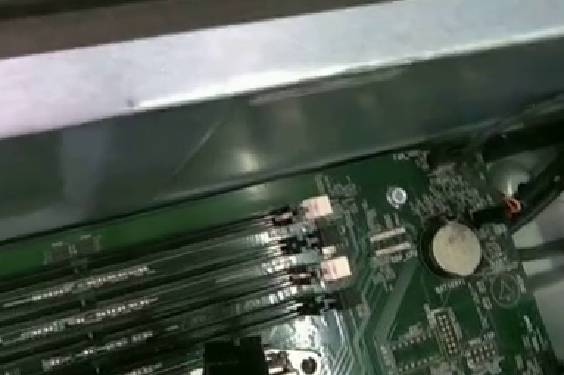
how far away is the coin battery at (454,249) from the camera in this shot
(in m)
0.212 meters
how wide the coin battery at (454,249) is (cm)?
2.1 centimeters
